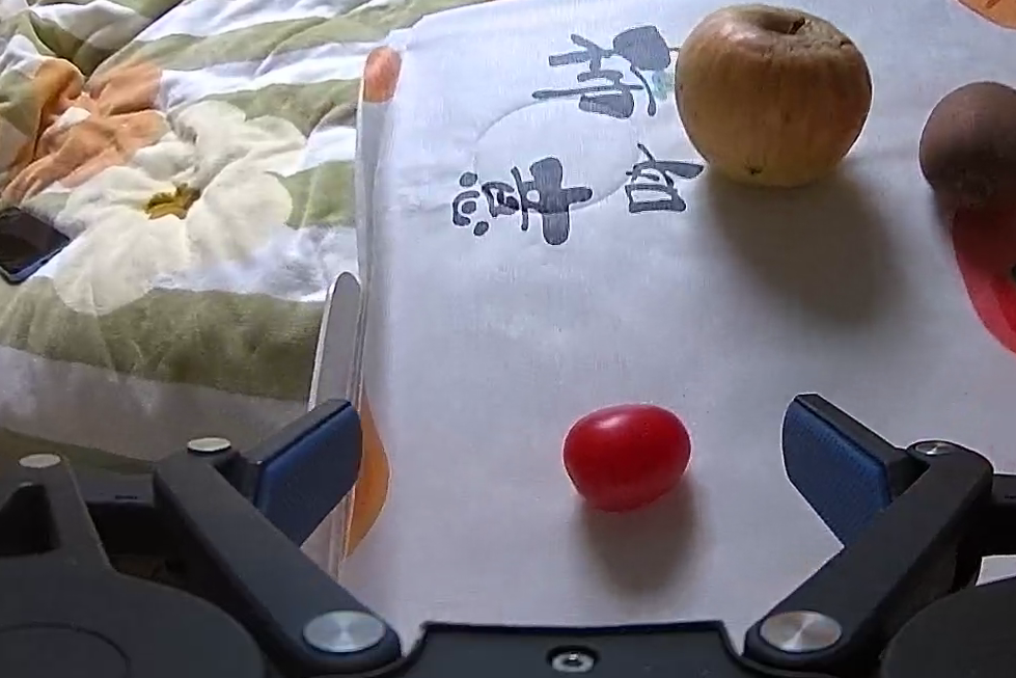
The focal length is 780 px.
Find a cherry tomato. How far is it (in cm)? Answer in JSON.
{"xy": [626, 455], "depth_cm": 20.6}
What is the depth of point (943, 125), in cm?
26.8
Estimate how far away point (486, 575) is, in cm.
20.8
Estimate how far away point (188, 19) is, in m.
0.875
